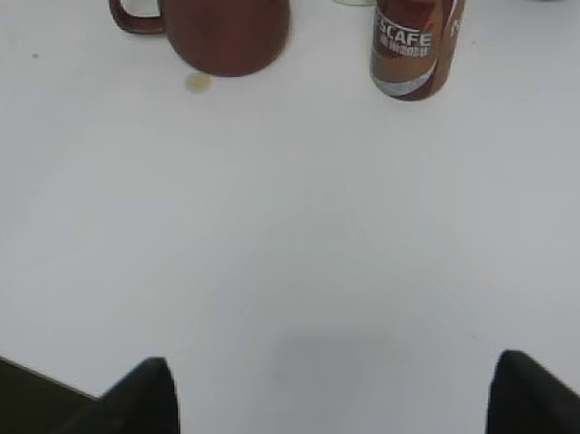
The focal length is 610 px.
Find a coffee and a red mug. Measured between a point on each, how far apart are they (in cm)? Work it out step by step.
Coffee: at (411, 47), depth: about 39.0 cm
Red mug: at (223, 32), depth: about 40.4 cm
Offset in the image plane: about 12.3 cm
Depth offset = 40.4 - 39.0 = 1.4 cm
Distance = sqrt(offset in the image plane^2 + depth offset^2) = sqrt(12.3^2 + 1.4^2) = 12.4 cm
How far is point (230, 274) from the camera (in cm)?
37.2
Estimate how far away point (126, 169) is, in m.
0.405
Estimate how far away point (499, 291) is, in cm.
36.8
